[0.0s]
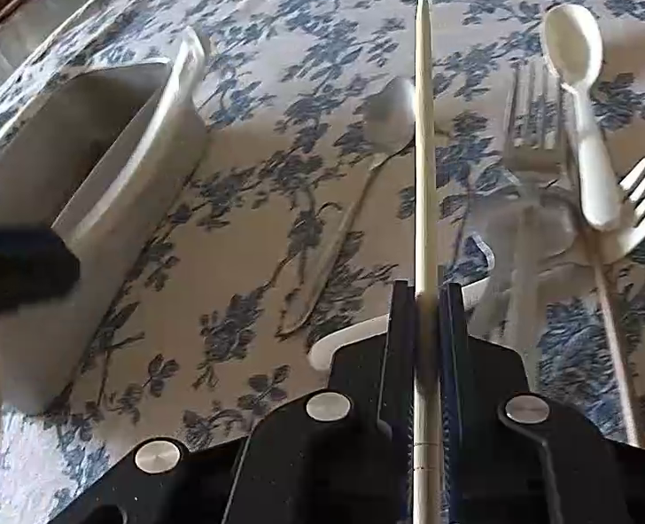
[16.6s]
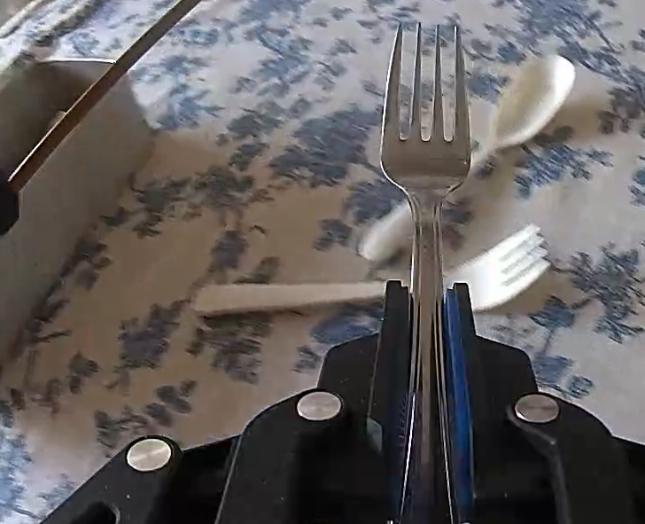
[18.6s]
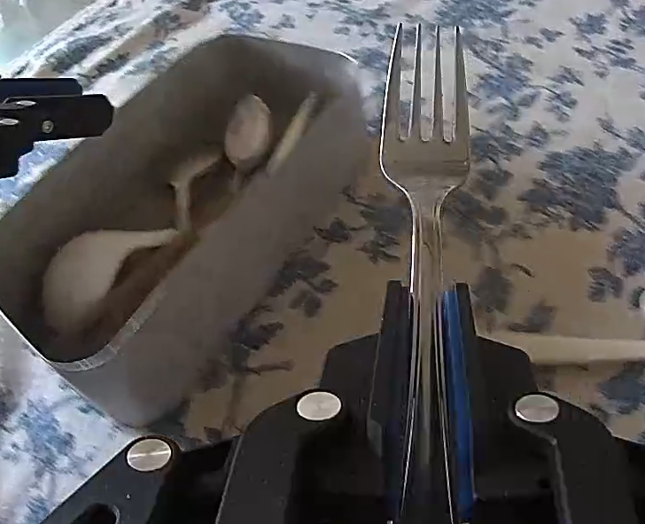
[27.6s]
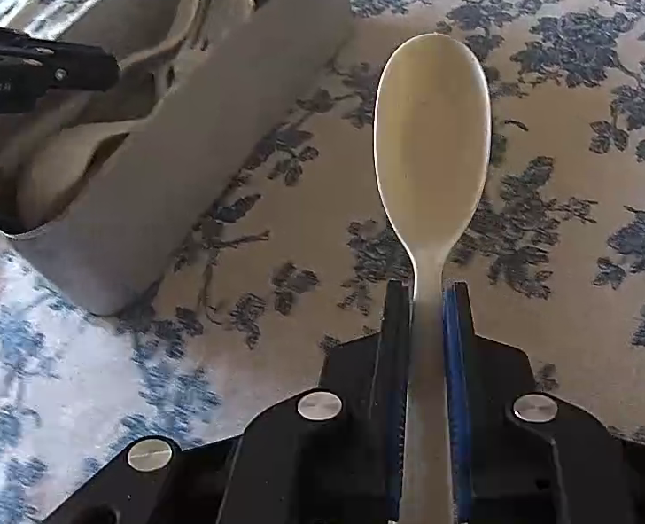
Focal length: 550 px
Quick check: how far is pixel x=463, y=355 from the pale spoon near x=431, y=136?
2.7 inches
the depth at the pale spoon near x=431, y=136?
5.6 inches
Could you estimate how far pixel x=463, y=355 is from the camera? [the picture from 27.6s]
3.8 inches
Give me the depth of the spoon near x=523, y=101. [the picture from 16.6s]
10.4 inches
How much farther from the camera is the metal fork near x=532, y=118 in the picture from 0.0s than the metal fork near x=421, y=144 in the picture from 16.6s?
3.5 inches
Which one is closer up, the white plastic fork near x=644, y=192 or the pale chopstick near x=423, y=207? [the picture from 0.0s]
the pale chopstick
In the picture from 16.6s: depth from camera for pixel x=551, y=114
10.1 inches
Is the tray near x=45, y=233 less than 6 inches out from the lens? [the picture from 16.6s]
no
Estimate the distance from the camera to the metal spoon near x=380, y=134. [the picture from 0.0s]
10.8 inches
